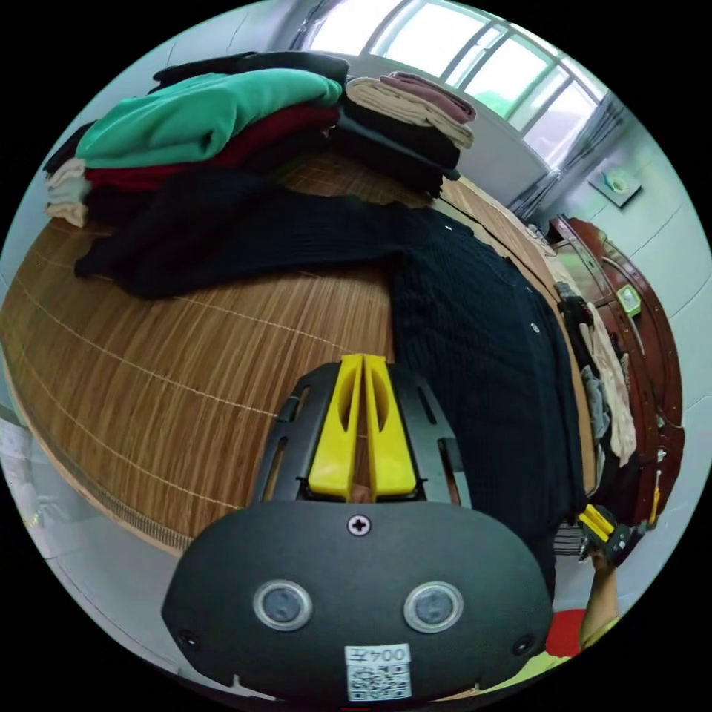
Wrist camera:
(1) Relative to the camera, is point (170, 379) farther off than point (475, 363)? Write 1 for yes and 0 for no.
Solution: 0
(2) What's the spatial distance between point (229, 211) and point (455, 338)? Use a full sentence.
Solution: The direct distance between point (229, 211) and point (455, 338) works out to 32.7 cm.
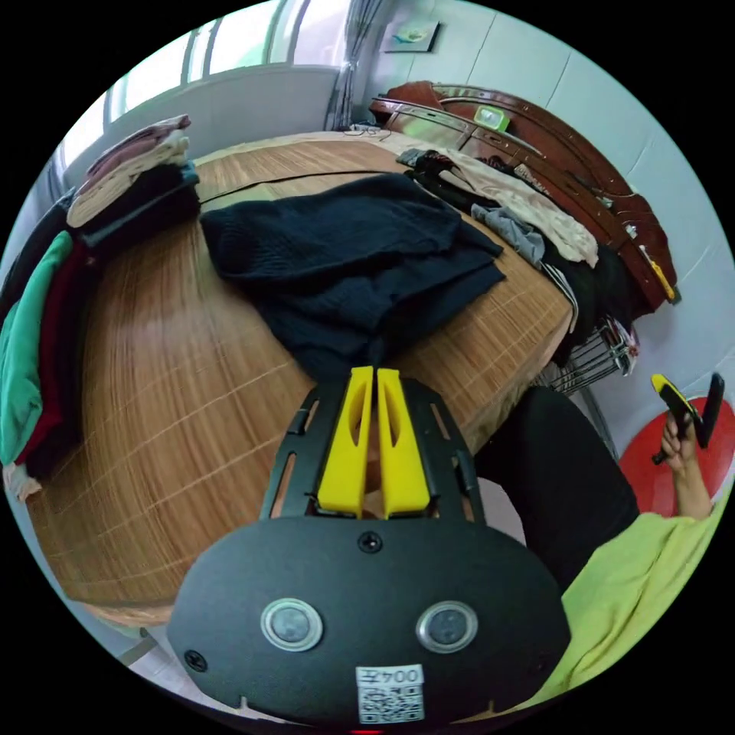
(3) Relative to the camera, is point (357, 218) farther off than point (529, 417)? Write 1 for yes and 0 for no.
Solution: 1
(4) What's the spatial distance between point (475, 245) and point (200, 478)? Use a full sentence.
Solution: The direct distance between point (475, 245) and point (200, 478) works out to 71.6 cm.
